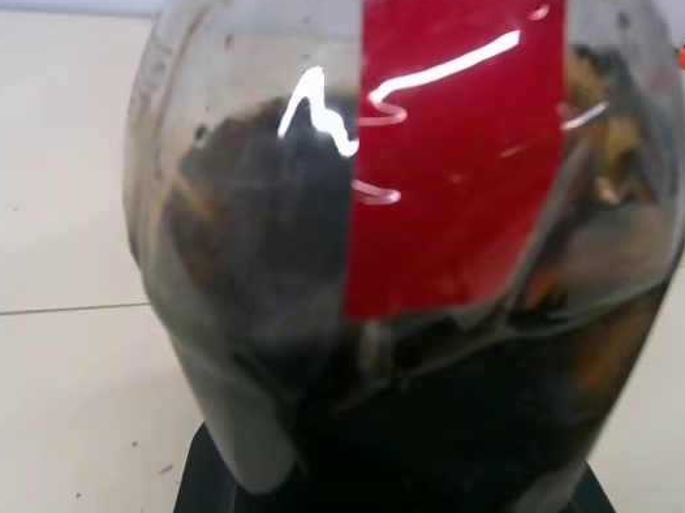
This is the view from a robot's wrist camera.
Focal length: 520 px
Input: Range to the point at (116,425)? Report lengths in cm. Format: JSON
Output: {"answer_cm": 14.9}
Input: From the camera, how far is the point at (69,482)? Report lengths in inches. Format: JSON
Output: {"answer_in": 5.2}
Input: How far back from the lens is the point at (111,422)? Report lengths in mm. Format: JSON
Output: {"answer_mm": 149}
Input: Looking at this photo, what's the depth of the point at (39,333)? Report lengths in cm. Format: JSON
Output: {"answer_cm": 17.3}
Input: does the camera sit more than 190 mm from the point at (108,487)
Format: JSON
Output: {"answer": false}
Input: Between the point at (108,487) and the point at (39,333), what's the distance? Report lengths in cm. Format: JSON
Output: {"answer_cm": 6.9}
